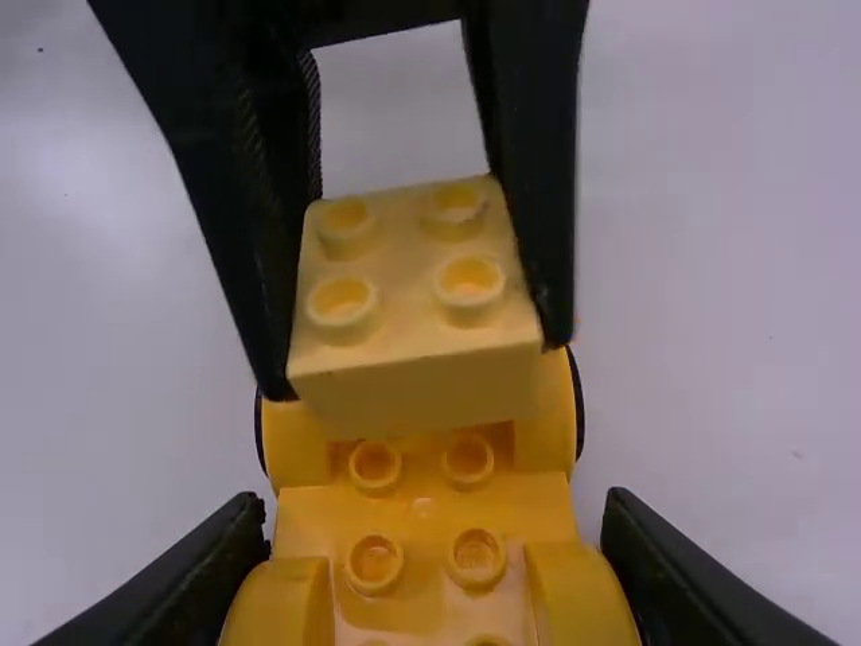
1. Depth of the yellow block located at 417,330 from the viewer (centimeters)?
6.8 centimeters.
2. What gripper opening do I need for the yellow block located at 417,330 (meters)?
0.031 meters.
